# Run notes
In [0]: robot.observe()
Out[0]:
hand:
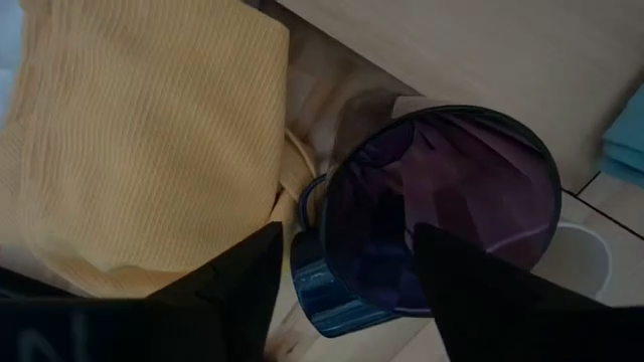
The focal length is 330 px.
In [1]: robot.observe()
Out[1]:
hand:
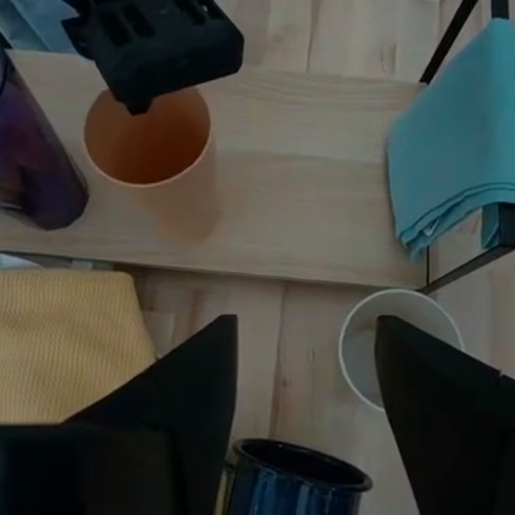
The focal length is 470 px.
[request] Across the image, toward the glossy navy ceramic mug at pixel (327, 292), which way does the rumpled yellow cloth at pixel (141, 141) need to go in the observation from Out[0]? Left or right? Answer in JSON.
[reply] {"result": "right"}
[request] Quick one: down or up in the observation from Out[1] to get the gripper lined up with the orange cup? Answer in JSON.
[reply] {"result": "up"}
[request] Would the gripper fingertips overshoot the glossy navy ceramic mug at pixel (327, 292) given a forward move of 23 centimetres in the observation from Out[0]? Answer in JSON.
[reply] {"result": true}
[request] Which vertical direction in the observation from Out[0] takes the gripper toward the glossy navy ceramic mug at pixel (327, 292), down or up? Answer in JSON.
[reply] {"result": "down"}
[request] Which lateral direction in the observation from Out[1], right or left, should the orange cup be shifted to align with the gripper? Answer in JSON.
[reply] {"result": "right"}
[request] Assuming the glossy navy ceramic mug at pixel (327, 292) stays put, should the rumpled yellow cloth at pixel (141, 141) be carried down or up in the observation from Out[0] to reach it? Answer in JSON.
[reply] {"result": "down"}
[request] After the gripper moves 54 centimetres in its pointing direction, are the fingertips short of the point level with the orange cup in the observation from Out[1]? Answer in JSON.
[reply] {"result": false}
